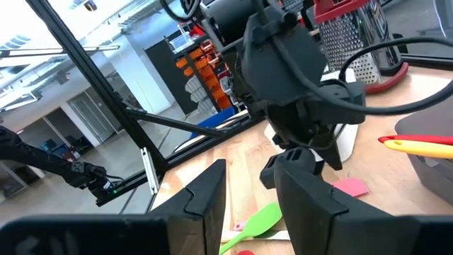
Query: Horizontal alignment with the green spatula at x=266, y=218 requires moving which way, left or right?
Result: Hmm, right.
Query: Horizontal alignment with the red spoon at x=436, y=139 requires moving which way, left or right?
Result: Hmm, right.
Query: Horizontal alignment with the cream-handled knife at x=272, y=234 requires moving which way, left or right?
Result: Hmm, right.
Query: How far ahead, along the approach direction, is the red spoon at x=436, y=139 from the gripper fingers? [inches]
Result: Approximately 4.0 inches.
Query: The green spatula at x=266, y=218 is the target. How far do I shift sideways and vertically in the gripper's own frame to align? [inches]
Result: The gripper should go 1.9 inches right and 7.8 inches down.
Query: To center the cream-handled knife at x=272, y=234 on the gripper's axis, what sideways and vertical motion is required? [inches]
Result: You'd move 2.2 inches right and 8.1 inches down.
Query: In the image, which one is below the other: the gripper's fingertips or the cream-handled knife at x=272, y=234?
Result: The cream-handled knife at x=272, y=234 appears below the gripper's fingertips in the image.
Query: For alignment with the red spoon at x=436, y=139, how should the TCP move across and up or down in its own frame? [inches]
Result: The in-plane displacement from the gripper axis to the red spoon at x=436, y=139 amounts to 7.3 inches right and 1.1 inches down.
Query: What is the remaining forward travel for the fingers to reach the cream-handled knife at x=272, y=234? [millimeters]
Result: Approx. 162 millimeters.
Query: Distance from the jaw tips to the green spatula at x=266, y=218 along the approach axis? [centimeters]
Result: 18.8 centimeters along the approach axis.
